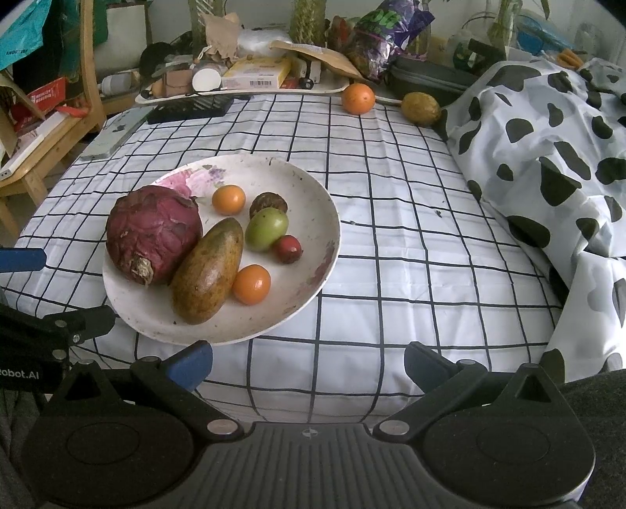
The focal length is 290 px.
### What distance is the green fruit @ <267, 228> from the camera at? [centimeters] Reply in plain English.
Along the camera's viewing axis, the green fruit @ <267, 228> is 22.4 cm out.

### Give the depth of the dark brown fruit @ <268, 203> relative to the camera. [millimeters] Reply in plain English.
In this image, the depth of the dark brown fruit @ <268, 203> is roughly 247 mm.

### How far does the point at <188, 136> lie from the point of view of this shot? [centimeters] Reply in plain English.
The depth of the point at <188, 136> is 36.7 cm.

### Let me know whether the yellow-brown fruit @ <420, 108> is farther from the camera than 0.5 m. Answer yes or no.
No.

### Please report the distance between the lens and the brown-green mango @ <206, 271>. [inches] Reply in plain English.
In this image, the depth of the brown-green mango @ <206, 271> is roughly 6.9 in.

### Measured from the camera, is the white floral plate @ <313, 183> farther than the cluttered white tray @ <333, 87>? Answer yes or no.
No.

